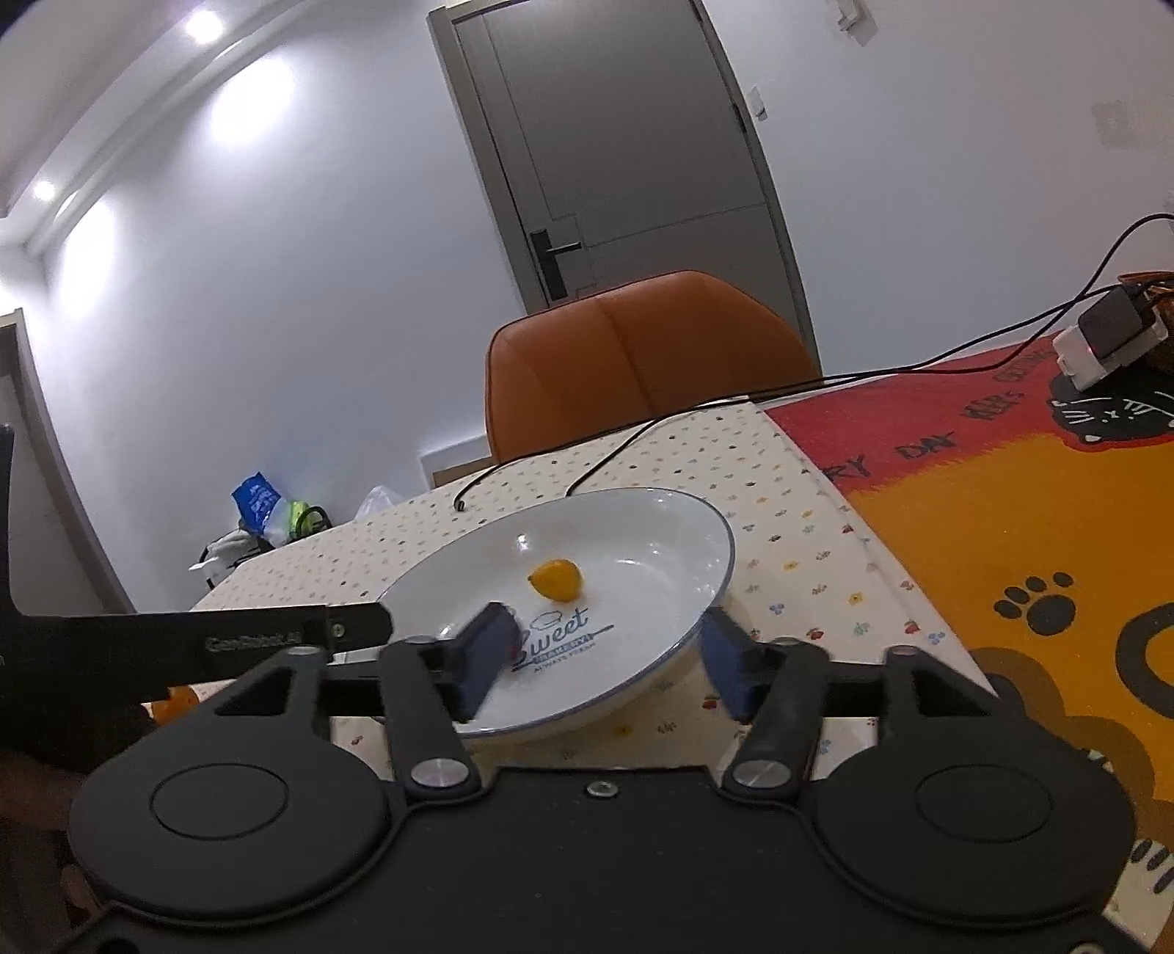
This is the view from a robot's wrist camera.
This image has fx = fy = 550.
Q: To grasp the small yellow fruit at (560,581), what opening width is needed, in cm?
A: 2.7cm
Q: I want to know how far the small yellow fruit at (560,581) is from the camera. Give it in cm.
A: 30.8cm
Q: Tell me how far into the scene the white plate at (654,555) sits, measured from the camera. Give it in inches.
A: 12.3in
